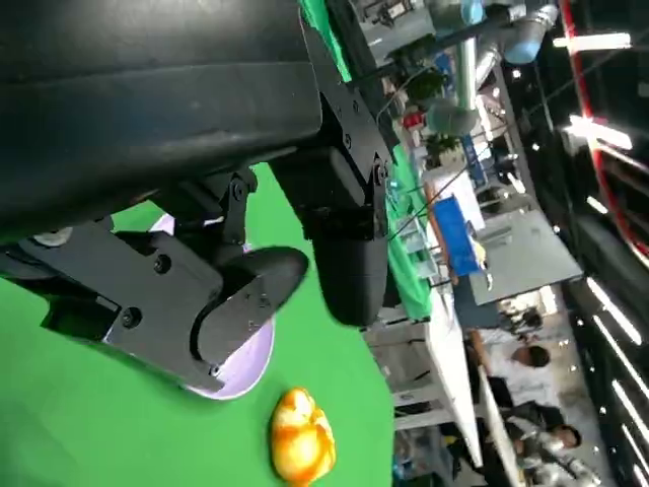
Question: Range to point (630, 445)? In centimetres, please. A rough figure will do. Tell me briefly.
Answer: From where the picture was taken, point (630, 445) is about 419 cm away.

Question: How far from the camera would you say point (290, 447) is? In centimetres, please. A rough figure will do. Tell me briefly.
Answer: Measured from the camera, point (290, 447) is 43 cm away.

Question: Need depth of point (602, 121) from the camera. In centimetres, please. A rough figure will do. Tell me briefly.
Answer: Looking through the camera, point (602, 121) is about 376 cm away.

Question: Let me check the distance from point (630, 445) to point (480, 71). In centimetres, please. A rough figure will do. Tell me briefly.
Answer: The segment joining point (630, 445) and point (480, 71) has a length of 475 cm.

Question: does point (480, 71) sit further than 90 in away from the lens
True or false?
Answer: false

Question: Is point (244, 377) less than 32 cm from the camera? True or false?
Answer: false

